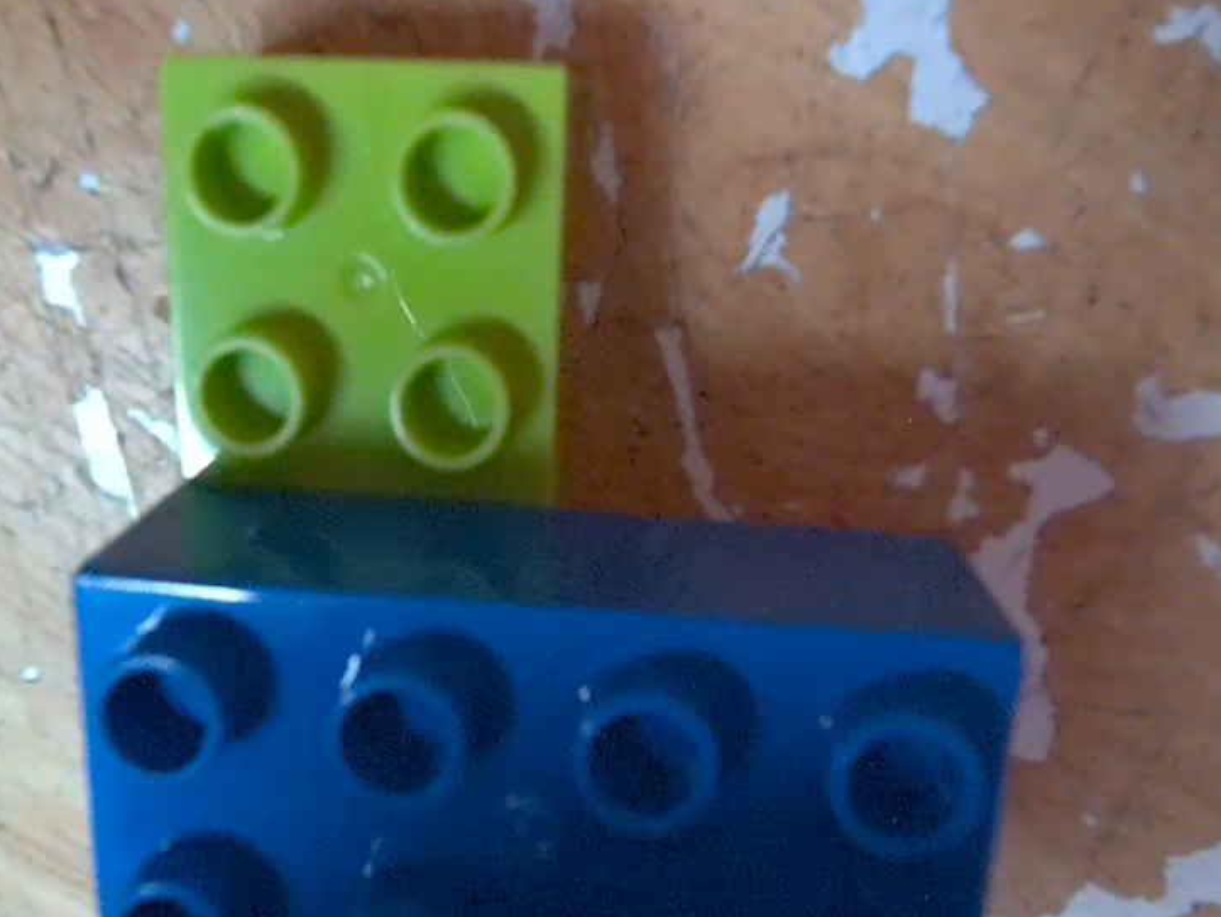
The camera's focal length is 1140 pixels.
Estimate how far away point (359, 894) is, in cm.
8.1
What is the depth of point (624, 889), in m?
0.078
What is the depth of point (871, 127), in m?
0.102
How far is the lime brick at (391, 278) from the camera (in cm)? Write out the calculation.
True size ≈ 3.2 cm
Edges: (171, 271), (558, 284)
Size in pixels = √((558 − 171)² + (284 − 271)²) = 387 px
Depth = focal length × true size ÷ size in pixels = 1140 × 3.2 ÷ 387 = 9.4 cm
